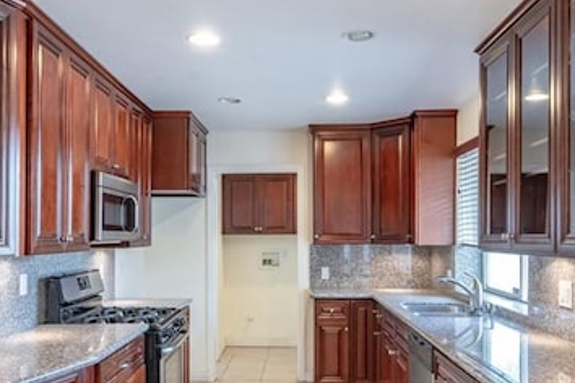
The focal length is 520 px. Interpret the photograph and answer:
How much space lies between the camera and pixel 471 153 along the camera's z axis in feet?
13.7

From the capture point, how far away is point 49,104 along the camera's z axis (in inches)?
104

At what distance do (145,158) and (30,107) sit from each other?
177cm

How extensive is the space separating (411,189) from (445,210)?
1.13 ft

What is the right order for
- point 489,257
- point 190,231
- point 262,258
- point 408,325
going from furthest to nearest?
point 262,258 > point 190,231 > point 489,257 > point 408,325

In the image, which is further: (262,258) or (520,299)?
(262,258)

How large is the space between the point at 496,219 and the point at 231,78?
6.11 ft

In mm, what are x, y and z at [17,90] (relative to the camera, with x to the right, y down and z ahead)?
(-1209, -448, 2353)

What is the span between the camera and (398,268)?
16.2 ft

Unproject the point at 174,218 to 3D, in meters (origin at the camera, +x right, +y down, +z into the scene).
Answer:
(-1.13, 0.28, 5.18)

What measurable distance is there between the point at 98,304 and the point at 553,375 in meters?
3.02

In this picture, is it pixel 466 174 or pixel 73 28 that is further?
pixel 466 174

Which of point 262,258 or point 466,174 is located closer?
point 466,174

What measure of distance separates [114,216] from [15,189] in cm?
113

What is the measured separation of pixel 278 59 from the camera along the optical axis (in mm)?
3077

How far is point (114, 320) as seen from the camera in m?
3.26

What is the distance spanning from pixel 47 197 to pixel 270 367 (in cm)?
382

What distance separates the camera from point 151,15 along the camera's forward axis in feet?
8.07

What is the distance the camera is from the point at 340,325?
454 centimetres

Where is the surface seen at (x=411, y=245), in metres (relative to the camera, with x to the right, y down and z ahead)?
(1.16, 0.52, 4.86)

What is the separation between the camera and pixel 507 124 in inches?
97.9

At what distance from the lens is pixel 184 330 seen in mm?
3866

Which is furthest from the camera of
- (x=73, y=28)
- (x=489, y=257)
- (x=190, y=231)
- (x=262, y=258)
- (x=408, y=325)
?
(x=262, y=258)
